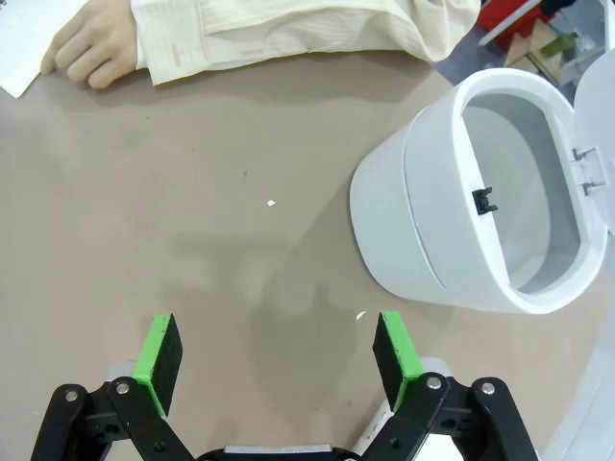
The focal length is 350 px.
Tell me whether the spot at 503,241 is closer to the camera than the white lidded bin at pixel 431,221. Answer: Nope.
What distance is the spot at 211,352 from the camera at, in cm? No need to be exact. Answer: 23 cm.
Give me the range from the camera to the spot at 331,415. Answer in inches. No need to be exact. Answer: It's roughly 10 in from the lens.
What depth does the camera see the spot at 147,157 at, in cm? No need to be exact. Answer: It's roughly 24 cm from the lens.
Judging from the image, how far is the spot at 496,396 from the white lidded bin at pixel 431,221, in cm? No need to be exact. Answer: Around 10 cm.
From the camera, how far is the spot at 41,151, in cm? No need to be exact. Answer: Maybe 21 cm.
